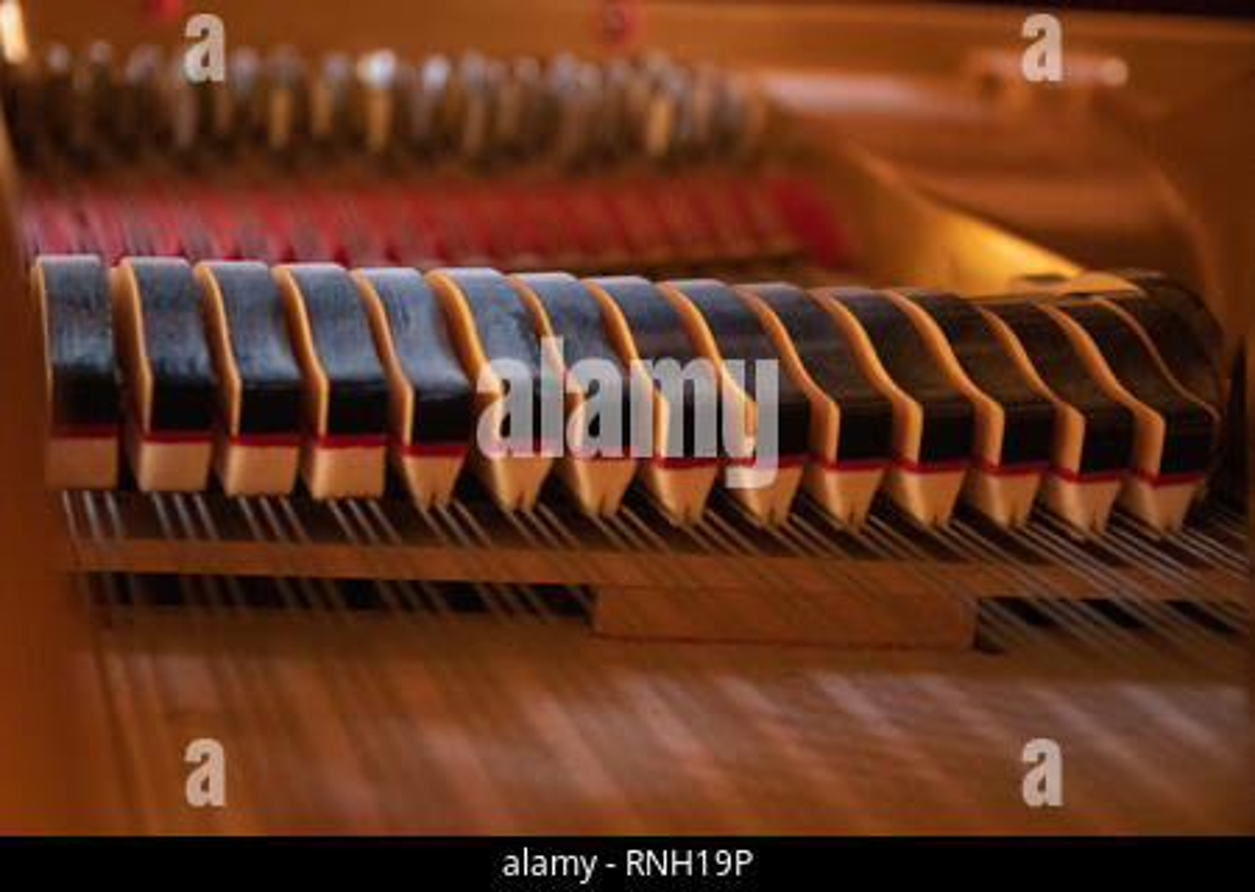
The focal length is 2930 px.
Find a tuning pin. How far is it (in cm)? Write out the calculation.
Pixel: (90, 104)
Edge pixels: (85, 163), (99, 43)
Size in pixels = √((99 - 85)² + (163 - 43)²) = 121 px
Real size ≈ 3.0 cm
Distance = focal length × real size / size in pixels = 2930 × 3.0 / 121 = 72.6 cm
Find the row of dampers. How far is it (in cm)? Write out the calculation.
Pixel: (453, 324)
Edge pixels: (51, 366), (1214, 408)
Size in pixels = √((1214 - 51)² + (408 - 366)²) = 1164 px
Real size ≈ 17.9 cm
Distance = focal length × real size / size in pixels = 2930 × 17.9 / 1164 = 45.1 cm
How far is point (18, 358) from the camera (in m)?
0.332
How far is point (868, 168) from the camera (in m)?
0.714
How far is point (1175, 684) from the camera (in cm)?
44.0
